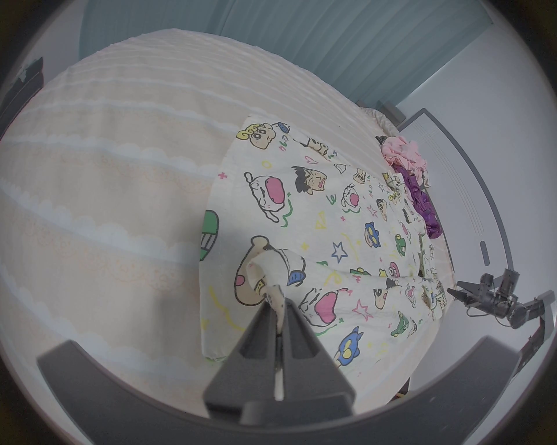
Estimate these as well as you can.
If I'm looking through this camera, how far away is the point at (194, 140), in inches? About 5.1 in.
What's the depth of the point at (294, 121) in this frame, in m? About 0.241 m.
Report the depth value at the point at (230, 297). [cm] About 9.1 cm.
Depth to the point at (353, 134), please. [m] About 0.390 m.
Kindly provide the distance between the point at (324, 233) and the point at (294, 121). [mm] About 213 mm.
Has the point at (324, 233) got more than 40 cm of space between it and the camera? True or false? False.
